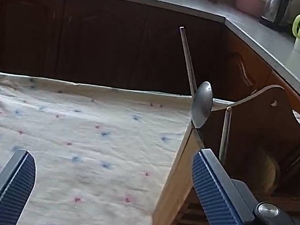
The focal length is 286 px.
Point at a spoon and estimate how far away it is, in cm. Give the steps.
Position in the image: (201, 105)
Endpoints: (198, 129), (205, 81)
Apparent size = sqrt((205 - 198)^2 + (129 - 81)^2) = 49 px
Physical size ≈ 3.8 cm
Distance = focal length * physical size / apparent size = 286 * 3.8 / 49 = 22.2 cm
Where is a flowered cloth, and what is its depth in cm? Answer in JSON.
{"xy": [41, 137], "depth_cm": 38.4}
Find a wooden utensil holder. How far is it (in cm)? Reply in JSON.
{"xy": [182, 193], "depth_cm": 22.0}
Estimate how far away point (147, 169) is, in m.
0.37
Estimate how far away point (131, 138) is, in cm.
42.1
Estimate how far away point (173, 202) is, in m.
0.24
